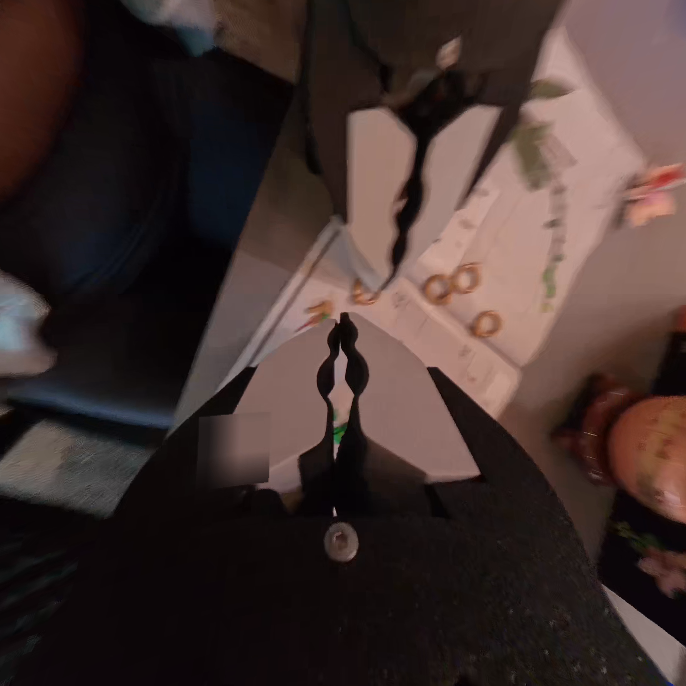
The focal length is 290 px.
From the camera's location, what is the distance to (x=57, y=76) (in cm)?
15.2

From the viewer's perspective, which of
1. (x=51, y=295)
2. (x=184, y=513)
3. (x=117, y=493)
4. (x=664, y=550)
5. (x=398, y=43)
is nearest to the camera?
(x=184, y=513)

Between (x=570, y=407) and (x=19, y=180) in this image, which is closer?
(x=19, y=180)

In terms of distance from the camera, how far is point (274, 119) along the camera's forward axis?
0.869 feet

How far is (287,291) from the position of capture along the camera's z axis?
16.4cm

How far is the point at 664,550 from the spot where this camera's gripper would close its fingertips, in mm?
318

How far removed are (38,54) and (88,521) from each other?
0.27 meters

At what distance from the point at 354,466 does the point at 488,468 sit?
12.7 cm

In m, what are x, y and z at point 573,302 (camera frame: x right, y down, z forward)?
(0.183, -0.033, 0.229)

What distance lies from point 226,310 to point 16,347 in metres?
0.17

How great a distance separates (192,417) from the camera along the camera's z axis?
7.6 cm

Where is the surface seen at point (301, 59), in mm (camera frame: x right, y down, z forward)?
(-13, -89, 91)

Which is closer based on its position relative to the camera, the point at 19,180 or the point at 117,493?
the point at 19,180

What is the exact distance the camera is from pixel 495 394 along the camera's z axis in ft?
0.70

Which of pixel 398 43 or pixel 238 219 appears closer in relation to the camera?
pixel 398 43

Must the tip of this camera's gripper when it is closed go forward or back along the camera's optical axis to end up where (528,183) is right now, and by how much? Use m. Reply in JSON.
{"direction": "forward", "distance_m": 0.062}

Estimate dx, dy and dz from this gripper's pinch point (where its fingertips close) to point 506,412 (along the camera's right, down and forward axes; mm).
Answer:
(126, 64, 76)

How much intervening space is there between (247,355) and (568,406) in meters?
0.26

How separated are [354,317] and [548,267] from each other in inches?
7.28

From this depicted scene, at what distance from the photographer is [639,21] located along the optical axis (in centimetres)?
22.0

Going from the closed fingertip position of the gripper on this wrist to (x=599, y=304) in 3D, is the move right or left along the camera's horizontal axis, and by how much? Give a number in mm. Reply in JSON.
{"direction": "right", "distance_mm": 213}

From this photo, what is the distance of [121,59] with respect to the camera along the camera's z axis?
193 mm

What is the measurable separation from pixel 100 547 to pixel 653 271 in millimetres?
387

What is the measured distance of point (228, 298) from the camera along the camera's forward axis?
155mm

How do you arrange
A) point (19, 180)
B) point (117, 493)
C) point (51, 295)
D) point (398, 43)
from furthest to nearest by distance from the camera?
point (117, 493) → point (51, 295) → point (19, 180) → point (398, 43)

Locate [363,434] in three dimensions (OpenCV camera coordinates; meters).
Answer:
(0.005, 0.023, 0.072)

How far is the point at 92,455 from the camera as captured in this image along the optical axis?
721 millimetres
